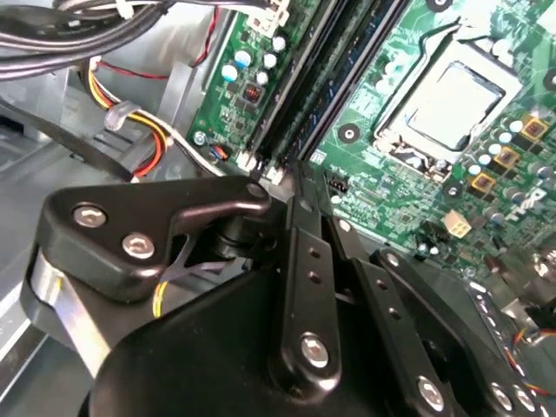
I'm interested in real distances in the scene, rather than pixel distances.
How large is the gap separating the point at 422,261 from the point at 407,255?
1.6 cm

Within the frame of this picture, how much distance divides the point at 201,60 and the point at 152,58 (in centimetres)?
3.0

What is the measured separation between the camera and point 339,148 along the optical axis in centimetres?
20.0

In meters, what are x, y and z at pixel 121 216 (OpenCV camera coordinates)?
(-0.036, 0.003, 0.078)

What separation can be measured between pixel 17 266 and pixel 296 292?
0.081 meters

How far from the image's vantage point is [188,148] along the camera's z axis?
192mm

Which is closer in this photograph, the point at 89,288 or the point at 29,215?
the point at 89,288

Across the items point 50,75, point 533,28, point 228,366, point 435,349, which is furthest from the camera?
point 533,28

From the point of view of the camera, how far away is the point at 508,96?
173 mm

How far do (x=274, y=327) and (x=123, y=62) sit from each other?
184 mm

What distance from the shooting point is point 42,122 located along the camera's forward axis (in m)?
0.129

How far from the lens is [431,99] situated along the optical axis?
176 mm

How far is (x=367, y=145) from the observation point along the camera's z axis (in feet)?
0.649

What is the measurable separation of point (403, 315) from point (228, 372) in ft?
0.159

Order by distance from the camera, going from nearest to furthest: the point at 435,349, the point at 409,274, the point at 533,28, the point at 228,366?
the point at 228,366, the point at 435,349, the point at 409,274, the point at 533,28

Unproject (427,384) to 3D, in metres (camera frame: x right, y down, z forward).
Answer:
(0.030, 0.036, 0.068)

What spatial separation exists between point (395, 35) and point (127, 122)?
14.5 centimetres

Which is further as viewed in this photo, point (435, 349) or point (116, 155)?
point (116, 155)

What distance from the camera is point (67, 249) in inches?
2.70

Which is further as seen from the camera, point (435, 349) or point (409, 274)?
point (409, 274)

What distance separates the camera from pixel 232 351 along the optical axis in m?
0.065

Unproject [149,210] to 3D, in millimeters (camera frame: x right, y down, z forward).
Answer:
(-31, 1, 85)

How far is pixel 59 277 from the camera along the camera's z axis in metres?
0.072
